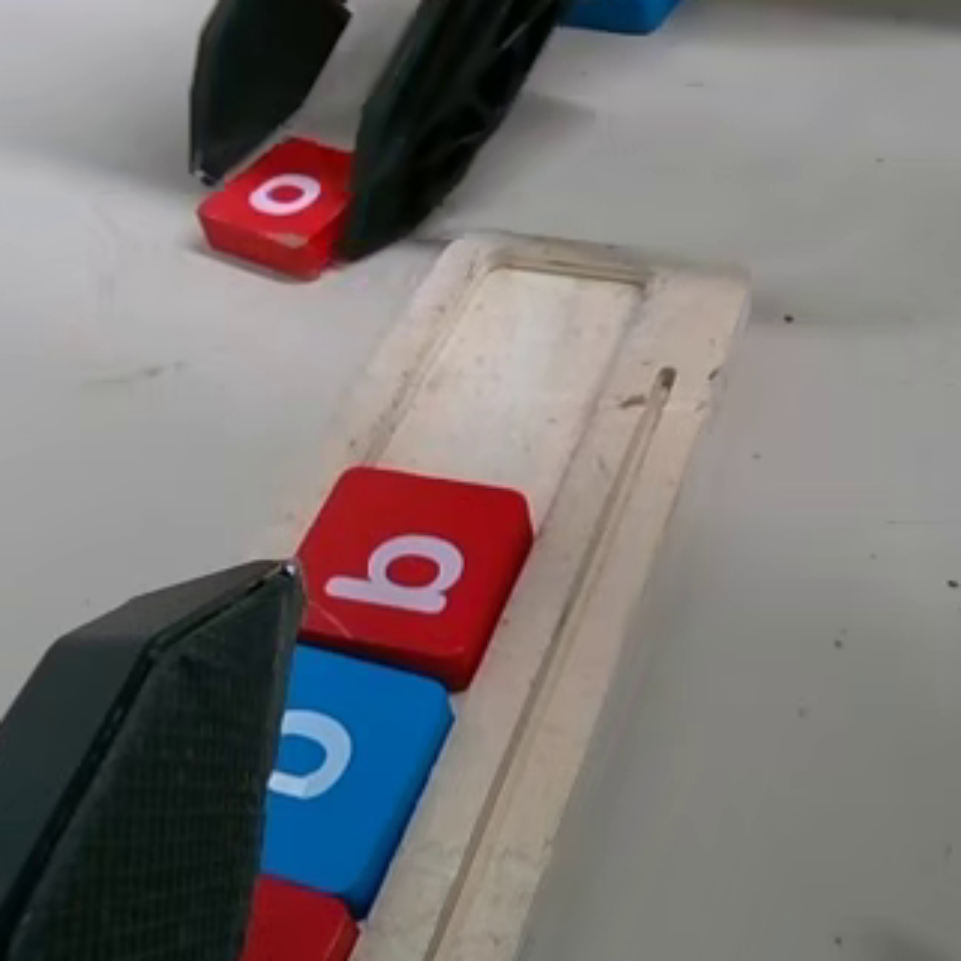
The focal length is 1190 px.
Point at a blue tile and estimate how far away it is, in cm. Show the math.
Location: (363, 728)
Edge pixels: (315, 889), (379, 665)
Size in pixels = sqrt((379 - 315)^2 + (889 - 665)^2) = 233 px
Real size: about 3.1 cm
Distance = focal length * real size / size in pixels = 1190 * 3.1 / 233 = 15.8 cm
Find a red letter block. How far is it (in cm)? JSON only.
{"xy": [411, 558], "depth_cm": 17.1}
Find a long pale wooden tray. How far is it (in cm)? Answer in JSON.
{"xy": [552, 369], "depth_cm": 20.8}
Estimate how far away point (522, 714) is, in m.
0.16
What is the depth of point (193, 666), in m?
0.08
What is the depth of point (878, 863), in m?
0.14
